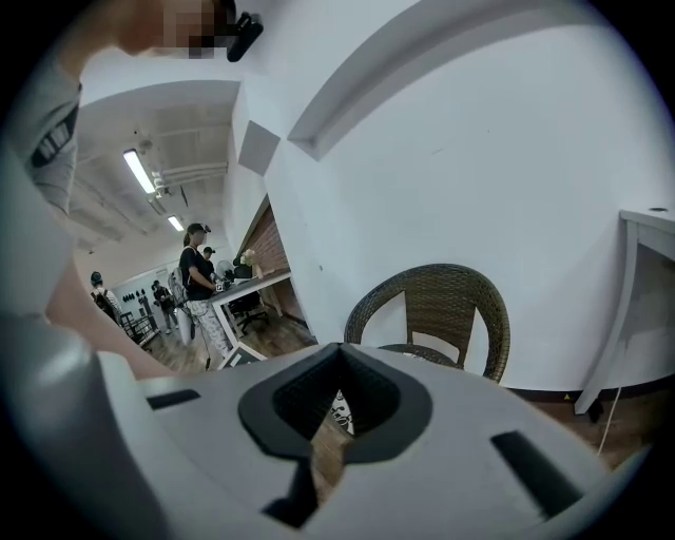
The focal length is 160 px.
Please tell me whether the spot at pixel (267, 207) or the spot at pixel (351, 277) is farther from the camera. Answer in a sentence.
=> Of the spot at pixel (267, 207) and the spot at pixel (351, 277), the more remote from the camera is the spot at pixel (267, 207).
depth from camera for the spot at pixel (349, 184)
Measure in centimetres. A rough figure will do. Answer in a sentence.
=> Along the camera's viewing axis, the spot at pixel (349, 184) is 71cm out.
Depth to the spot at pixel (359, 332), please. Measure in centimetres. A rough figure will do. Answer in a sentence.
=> Relative to the camera, the spot at pixel (359, 332) sits at a depth of 63cm.
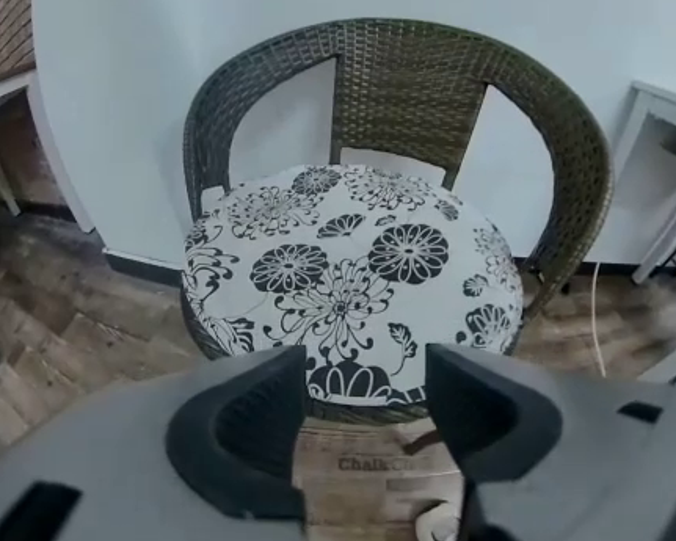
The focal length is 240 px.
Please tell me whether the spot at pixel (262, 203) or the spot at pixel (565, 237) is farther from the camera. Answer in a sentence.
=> Of the spot at pixel (262, 203) and the spot at pixel (565, 237), the more remote from the camera is the spot at pixel (262, 203).
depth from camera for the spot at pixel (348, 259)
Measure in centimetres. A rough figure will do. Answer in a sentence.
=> Along the camera's viewing axis, the spot at pixel (348, 259) is 24cm out.
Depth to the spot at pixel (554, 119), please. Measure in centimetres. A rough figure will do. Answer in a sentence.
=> Relative to the camera, the spot at pixel (554, 119) sits at a depth of 20cm.
